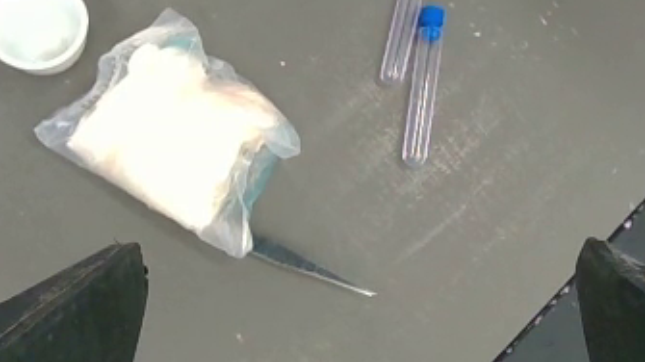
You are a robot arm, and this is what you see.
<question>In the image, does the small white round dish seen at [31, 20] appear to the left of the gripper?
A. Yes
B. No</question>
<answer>A</answer>
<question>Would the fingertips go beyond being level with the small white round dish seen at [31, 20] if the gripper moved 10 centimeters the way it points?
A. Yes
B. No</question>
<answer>B</answer>
